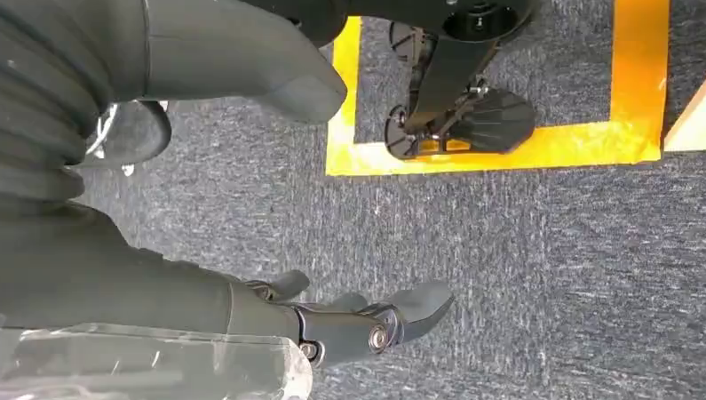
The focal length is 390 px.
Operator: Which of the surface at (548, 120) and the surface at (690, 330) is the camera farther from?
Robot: The surface at (548, 120) lies farther out.
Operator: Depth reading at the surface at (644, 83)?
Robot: The surface at (644, 83) sits about 50.5 cm away.
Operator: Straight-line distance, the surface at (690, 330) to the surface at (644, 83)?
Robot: Approximately 31.2 cm.
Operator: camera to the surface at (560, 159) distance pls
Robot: Approximately 54.1 cm.
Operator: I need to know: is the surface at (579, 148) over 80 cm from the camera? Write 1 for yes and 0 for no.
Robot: 0
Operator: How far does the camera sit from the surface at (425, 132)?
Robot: About 59.9 cm from the camera.
